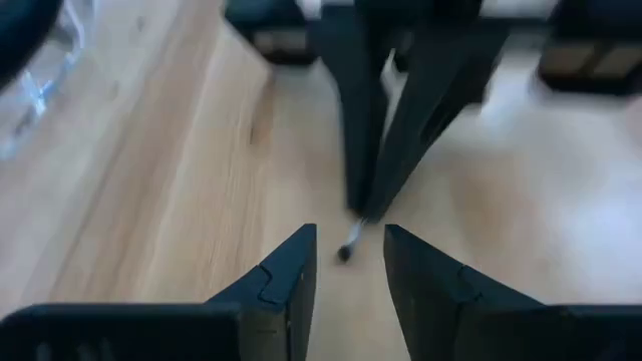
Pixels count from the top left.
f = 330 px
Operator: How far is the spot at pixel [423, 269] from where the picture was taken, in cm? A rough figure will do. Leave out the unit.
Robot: 7
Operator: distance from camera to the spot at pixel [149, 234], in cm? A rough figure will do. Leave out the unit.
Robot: 14
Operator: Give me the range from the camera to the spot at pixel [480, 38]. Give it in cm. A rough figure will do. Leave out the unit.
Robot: 12
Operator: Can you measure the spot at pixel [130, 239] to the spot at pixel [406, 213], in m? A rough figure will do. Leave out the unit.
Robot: 0.13
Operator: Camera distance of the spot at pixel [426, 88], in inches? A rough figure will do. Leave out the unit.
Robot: 5
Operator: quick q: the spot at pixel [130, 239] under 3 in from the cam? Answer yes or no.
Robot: No.
